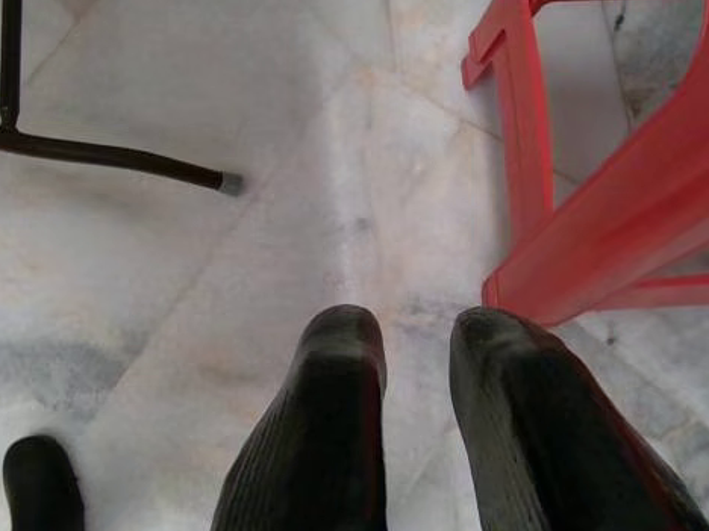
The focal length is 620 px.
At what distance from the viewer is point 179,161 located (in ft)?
2.135

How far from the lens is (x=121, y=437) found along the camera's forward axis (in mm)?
644

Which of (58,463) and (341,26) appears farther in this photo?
(341,26)

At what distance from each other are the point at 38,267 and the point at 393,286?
40.6cm

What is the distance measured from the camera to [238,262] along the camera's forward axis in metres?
0.688

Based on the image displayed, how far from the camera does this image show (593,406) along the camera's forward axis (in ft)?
0.224

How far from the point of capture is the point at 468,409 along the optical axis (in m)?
0.089

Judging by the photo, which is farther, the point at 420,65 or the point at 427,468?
the point at 420,65

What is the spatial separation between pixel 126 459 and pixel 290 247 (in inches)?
11.50

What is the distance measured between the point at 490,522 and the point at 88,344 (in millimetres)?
665

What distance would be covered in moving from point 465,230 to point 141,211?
1.226 ft

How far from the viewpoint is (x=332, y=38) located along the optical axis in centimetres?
74.9

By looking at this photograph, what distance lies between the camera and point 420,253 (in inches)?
27.43

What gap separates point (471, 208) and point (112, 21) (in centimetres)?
49.7

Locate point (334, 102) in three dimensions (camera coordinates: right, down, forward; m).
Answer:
(-0.025, -0.195, 0.732)

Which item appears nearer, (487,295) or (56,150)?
(56,150)

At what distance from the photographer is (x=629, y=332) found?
2.252 feet

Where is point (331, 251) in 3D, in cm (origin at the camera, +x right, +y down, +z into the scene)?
(-2.7, -1.6, 69.4)

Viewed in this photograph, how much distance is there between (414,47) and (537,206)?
30.1 centimetres

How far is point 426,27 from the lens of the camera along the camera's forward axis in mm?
753

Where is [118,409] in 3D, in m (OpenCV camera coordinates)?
(-0.257, 0.157, 0.650)
